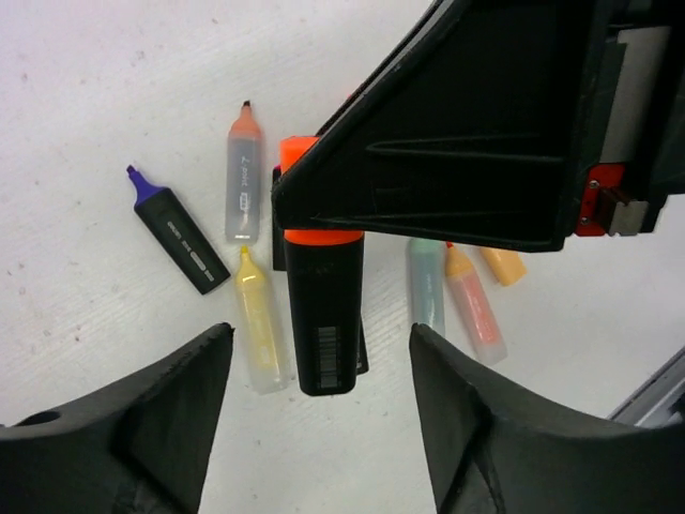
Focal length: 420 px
In camera coordinates, pixel x=353, y=74 has a depth of 33 centimetres.
How much farther pixel x=358, y=254 is than pixel x=513, y=30 from the camera: 5 centimetres.
As for pixel x=356, y=60 and pixel x=55, y=387, the farther away is pixel x=356, y=60.
The distance separating pixel x=283, y=328 and pixel x=191, y=101 is roughly 18 centimetres.
The z-distance from the camera to pixel x=191, y=101 is 30 centimetres.
